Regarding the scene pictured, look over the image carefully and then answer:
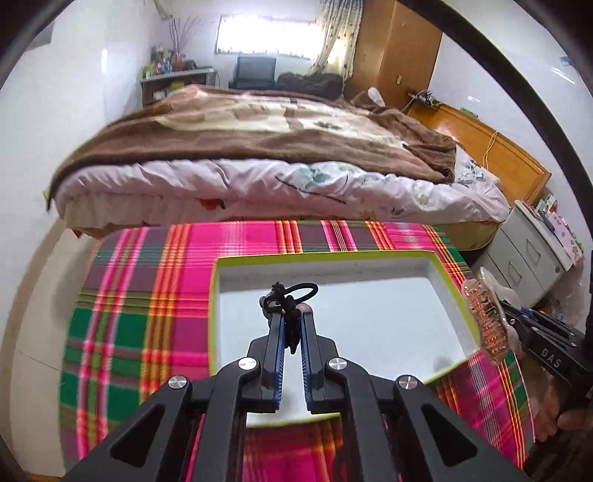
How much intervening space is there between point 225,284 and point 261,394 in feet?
0.57

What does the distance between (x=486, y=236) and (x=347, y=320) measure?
1015mm

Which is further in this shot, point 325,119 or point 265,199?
point 325,119

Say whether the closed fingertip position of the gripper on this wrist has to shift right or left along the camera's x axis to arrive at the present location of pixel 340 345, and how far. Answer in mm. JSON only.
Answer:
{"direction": "right", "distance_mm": 44}

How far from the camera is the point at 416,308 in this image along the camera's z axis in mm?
247

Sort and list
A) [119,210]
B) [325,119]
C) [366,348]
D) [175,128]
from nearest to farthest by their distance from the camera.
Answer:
1. [366,348]
2. [119,210]
3. [175,128]
4. [325,119]

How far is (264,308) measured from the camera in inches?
4.67

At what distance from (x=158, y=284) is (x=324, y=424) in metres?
0.22

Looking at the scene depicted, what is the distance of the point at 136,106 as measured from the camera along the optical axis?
1.44 meters

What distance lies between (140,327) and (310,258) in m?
0.19

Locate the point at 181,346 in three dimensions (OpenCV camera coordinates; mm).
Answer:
(-103, 80, 179)

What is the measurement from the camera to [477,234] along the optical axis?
0.77m

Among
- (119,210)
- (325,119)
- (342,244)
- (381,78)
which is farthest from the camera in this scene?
(381,78)

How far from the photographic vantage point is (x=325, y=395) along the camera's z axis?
0.06m

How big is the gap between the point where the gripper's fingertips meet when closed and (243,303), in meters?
0.10

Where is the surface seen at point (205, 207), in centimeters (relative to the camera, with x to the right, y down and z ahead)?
(-22.6, -13.3, 53.8)

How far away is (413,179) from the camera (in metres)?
0.71

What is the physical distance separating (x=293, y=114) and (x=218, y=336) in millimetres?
1157

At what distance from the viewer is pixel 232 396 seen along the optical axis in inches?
2.19

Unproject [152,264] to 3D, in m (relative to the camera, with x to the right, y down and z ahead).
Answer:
(-0.168, 0.006, 0.233)

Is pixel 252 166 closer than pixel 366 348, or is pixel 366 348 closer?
pixel 366 348

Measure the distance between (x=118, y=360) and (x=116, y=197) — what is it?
488mm

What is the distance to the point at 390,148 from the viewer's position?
0.90m

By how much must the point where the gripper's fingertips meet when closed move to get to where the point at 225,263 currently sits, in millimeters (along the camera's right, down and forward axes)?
(-68, -30, 88)

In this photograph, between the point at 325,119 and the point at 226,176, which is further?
the point at 325,119

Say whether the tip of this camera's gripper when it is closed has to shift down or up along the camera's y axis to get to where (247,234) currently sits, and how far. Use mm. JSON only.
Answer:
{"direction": "up", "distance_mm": 67}

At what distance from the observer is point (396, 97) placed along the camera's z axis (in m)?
1.54
